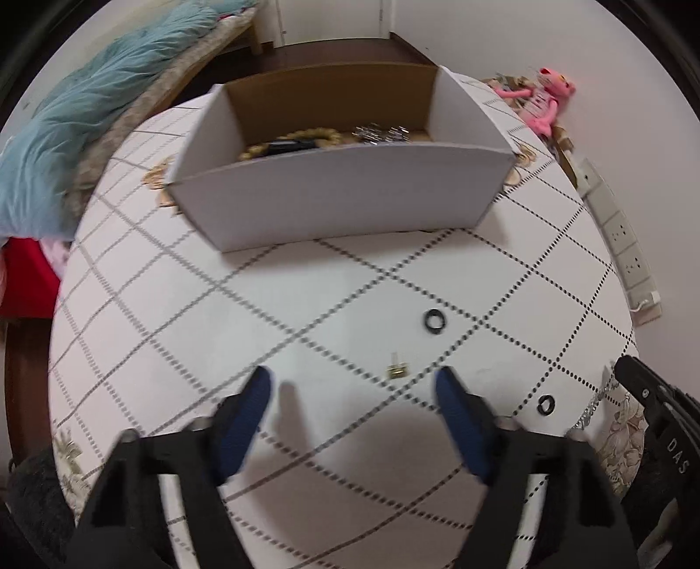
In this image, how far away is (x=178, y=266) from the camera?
0.525 ft

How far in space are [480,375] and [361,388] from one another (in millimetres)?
67

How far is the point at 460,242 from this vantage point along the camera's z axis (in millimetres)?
164

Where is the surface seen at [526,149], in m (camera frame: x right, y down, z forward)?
(0.186, -0.157, 0.208)

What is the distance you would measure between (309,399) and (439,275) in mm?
103

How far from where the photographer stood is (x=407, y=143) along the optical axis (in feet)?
0.330

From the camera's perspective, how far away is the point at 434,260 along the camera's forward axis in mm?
159

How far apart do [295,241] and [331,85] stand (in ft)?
0.429

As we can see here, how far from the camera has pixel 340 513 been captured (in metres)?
0.107

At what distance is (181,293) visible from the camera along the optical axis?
153 millimetres

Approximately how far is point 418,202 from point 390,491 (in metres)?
0.157

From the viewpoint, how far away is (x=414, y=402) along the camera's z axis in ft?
0.426

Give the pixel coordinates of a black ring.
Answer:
[434,323]

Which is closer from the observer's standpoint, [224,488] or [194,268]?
[224,488]

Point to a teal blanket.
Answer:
[65, 145]

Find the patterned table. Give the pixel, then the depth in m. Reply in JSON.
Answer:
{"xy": [218, 332], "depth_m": 0.143}

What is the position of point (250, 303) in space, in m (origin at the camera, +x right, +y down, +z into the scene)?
(-0.060, 0.004, 0.150)

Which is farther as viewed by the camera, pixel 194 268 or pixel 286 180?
pixel 194 268

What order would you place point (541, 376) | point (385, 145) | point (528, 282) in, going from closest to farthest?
1. point (385, 145)
2. point (541, 376)
3. point (528, 282)

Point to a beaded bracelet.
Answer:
[315,133]

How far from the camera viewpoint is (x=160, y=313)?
148 millimetres

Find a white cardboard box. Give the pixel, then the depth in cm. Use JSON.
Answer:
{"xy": [341, 197], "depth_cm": 13.0}
